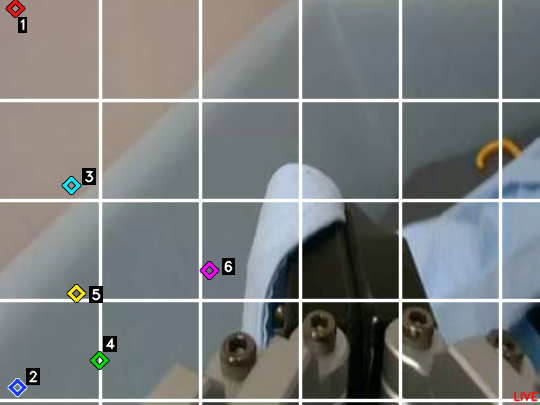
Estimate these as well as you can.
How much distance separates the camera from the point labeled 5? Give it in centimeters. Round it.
~48 cm

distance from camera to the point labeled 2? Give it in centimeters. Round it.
~43 cm

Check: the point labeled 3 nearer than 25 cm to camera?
no

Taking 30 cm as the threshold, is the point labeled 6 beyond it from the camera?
yes

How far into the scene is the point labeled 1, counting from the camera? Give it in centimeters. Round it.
~54 cm

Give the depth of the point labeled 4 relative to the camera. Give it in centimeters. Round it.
~49 cm

